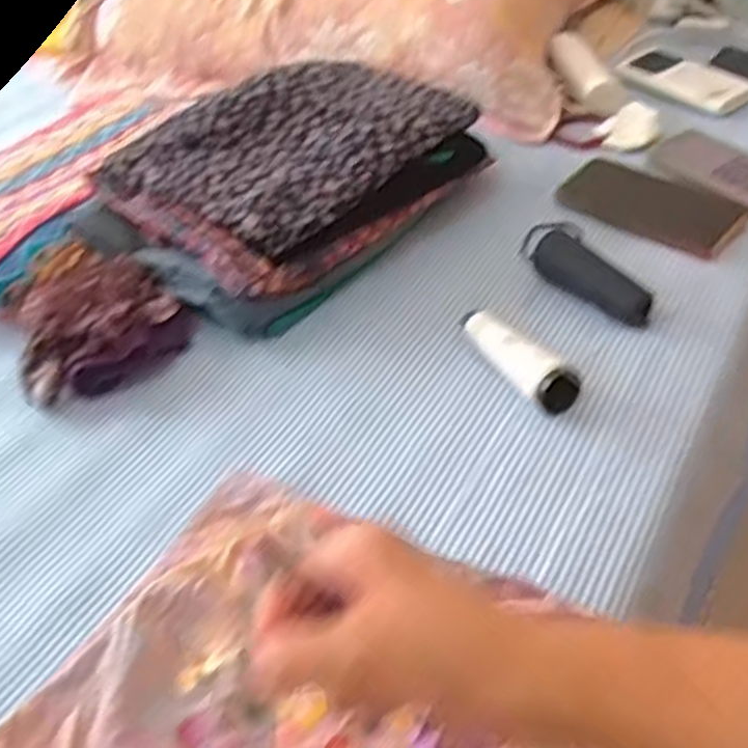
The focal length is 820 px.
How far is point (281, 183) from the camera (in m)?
0.69
